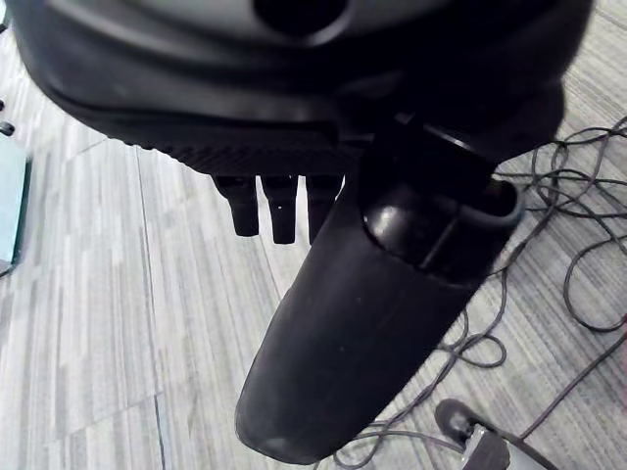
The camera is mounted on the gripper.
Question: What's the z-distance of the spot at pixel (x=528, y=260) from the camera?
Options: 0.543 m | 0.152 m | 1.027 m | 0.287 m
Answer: 0.543 m

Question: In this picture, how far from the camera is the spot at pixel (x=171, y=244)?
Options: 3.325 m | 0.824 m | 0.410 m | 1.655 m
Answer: 0.824 m

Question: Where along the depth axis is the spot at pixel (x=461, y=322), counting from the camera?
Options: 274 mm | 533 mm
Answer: 533 mm

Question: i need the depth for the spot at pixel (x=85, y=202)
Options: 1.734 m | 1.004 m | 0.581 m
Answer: 1.004 m

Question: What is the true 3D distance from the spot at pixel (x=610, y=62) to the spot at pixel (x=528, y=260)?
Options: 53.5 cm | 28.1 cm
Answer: 53.5 cm

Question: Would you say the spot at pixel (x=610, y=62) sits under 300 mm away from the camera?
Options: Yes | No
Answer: No

